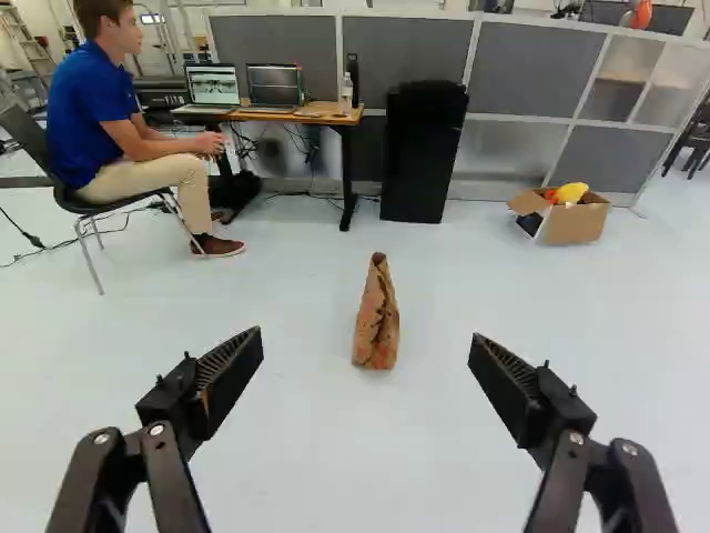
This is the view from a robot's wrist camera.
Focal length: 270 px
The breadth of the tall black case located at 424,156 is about 0.4 metres.
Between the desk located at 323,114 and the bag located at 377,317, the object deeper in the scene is the desk.
